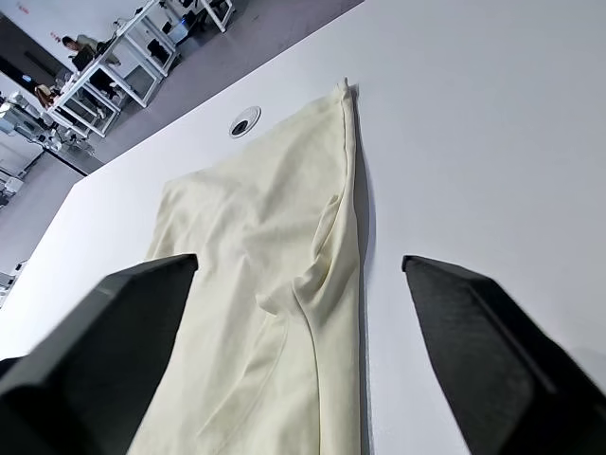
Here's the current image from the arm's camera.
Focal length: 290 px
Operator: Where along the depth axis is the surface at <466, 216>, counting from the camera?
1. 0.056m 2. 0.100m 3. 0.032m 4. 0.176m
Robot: 4
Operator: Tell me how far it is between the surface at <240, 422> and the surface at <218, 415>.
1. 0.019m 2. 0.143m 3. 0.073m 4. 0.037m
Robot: 1
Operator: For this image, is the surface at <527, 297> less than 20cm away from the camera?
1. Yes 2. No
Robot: 1
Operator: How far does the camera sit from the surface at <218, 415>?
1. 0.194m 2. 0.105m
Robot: 1
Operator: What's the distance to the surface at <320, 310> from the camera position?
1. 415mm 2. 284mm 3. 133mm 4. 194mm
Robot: 4
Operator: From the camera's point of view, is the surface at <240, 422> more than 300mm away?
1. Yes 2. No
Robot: 2
